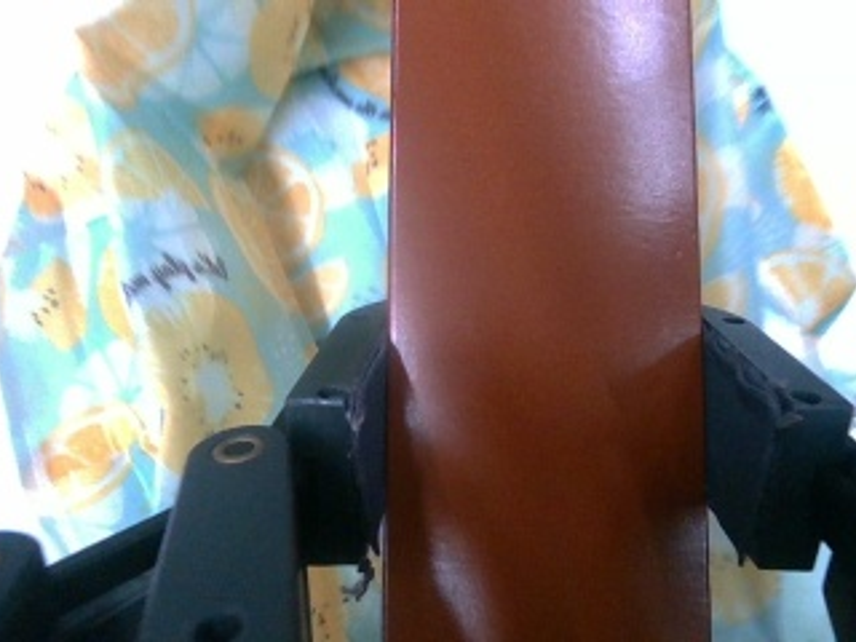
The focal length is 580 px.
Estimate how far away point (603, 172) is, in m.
0.084
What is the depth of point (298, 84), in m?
0.216
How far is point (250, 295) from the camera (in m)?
0.163
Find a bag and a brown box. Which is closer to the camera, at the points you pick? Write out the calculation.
Bag: pixel (167, 308), depth ≈ 13.3 cm
Brown box: pixel (539, 308), depth ≈ 8.0 cm
Depths: 8.0 < 13.3
Closer: brown box
